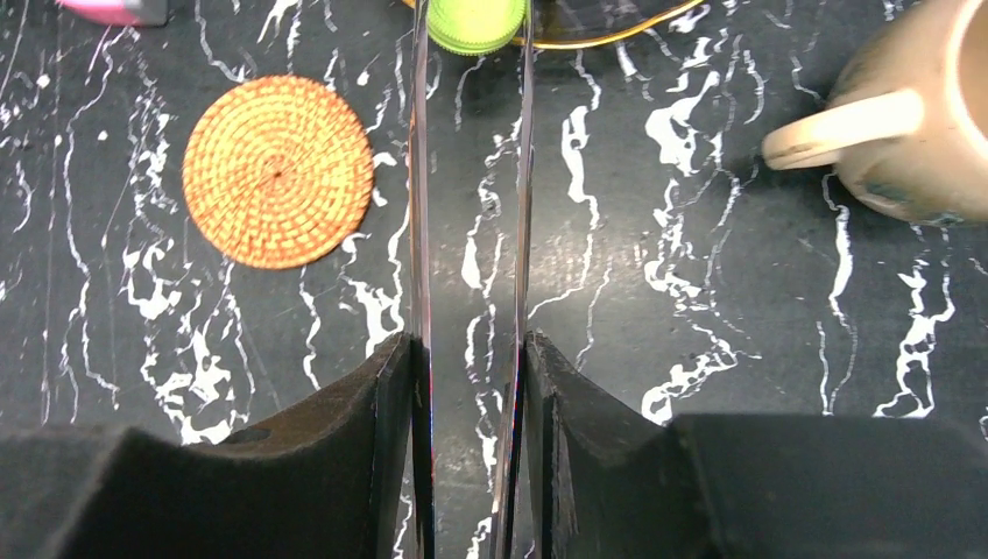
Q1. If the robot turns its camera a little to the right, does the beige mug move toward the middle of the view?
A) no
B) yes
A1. B

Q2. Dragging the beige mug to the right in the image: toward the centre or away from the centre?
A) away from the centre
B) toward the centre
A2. A

